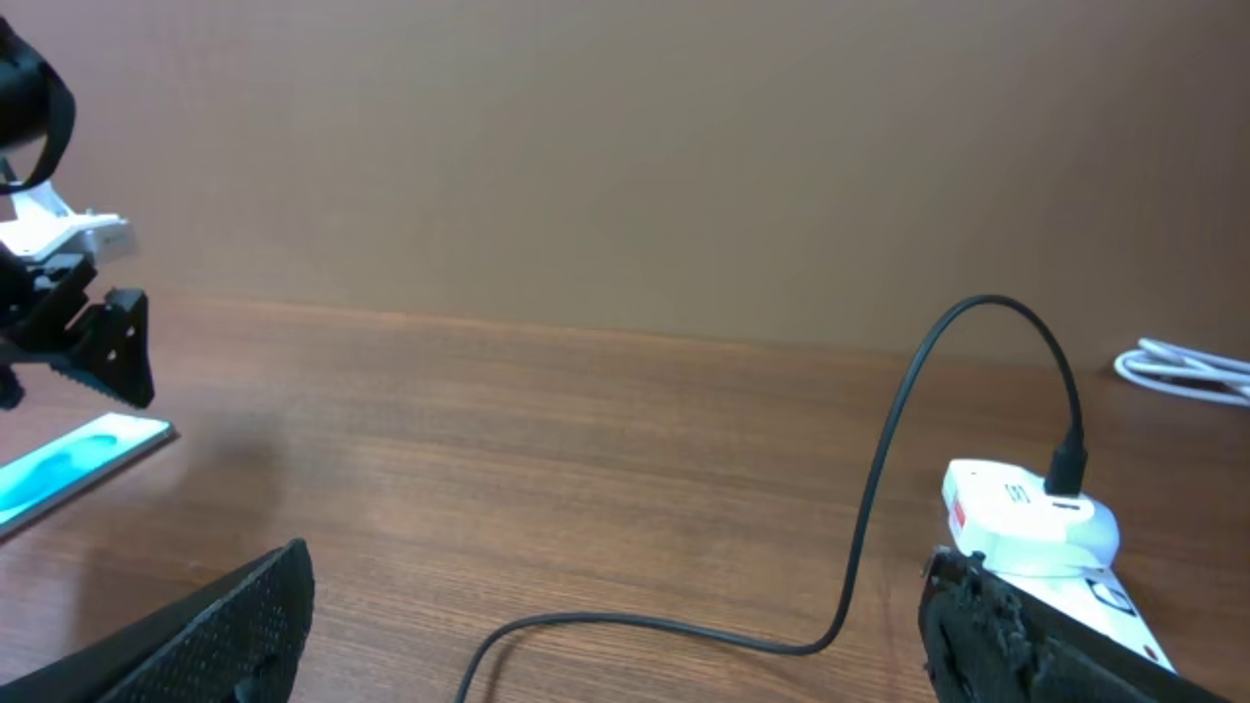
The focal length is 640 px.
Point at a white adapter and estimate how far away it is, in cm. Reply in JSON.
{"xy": [1043, 536], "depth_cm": 29.9}
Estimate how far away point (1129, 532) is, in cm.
37.5
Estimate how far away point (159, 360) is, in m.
0.589
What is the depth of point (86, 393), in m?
0.530
